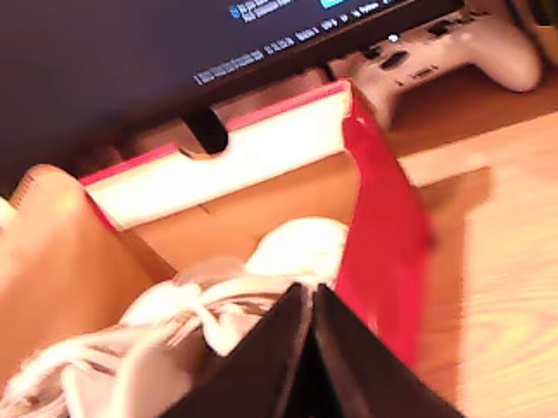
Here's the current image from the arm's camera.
1. how far is it the surface at [553, 23] to the surface at [465, 69]
They're about 153 mm apart.
2. The surface at [78, 168] vs the surface at [152, 227]: is the first one nearer the camera? Return a boolean.
false
3. Report the depth value at the surface at [45, 356].
Estimated at 365 mm.
